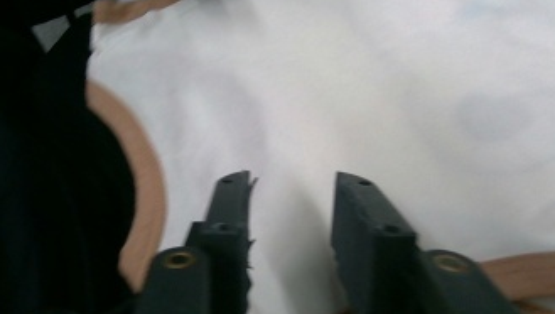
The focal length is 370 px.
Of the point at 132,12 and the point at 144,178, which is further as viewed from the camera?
the point at 132,12

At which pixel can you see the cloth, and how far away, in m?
[405, 80], 0.154 m

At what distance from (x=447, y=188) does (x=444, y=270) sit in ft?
0.229

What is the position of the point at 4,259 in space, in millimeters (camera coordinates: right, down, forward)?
(-144, 54, 181)

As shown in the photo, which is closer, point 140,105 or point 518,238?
point 518,238

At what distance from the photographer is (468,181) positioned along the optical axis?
127 mm

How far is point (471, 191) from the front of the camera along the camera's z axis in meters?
0.126

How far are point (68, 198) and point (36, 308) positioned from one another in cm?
6.9

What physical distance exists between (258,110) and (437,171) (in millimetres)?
76

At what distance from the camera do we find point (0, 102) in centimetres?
26.2

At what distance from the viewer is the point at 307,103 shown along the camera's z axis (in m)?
0.159

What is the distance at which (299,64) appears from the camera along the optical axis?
172 mm

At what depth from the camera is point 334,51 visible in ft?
0.563

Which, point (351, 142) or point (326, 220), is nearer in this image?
point (326, 220)

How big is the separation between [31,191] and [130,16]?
0.393ft

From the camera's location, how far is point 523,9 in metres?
0.158

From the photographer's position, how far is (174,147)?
163 millimetres

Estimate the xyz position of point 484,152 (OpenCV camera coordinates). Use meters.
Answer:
(0.071, -0.001, 0.130)
